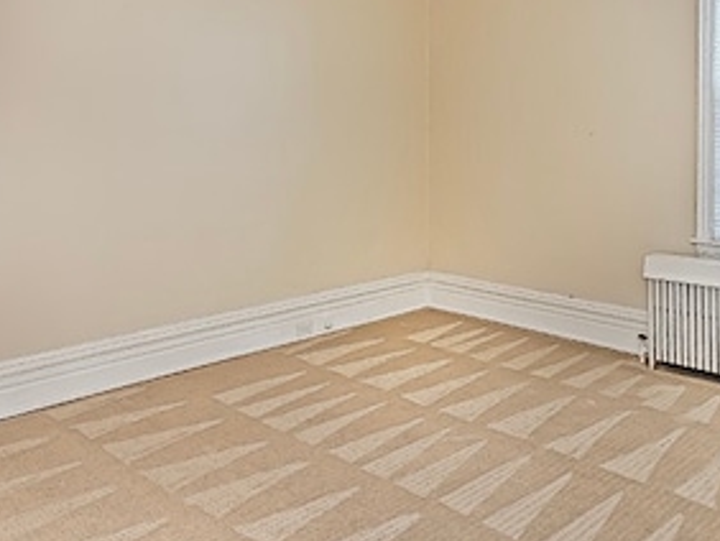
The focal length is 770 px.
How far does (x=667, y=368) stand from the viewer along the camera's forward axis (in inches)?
171

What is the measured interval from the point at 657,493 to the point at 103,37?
3.10 metres

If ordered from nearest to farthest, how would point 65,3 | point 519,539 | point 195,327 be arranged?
point 519,539
point 65,3
point 195,327

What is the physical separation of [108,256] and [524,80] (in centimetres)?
276

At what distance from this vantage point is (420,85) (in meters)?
5.38

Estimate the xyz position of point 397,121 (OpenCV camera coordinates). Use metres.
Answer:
(0.26, -1.05, 5.28)

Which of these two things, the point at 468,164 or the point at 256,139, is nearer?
the point at 256,139

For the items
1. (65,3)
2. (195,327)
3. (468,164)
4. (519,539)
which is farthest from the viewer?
(468,164)

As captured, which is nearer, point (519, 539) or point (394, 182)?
point (519, 539)

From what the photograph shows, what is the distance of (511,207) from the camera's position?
5.08 metres

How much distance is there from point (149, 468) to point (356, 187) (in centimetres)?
248

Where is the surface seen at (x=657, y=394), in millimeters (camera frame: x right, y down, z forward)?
(1461, 582, 3957)

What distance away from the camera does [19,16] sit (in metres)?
3.33

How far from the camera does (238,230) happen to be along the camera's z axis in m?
4.42

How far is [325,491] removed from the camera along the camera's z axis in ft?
9.65

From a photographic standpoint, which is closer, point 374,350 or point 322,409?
point 322,409

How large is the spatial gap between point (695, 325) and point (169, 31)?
3175mm

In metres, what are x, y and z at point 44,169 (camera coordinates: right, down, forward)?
(-1.47, -0.48, 3.55)

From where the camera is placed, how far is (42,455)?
3214mm

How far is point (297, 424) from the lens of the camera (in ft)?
11.6

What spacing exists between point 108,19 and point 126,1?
139 mm

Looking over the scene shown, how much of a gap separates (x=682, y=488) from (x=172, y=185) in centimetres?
273

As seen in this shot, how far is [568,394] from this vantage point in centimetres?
393
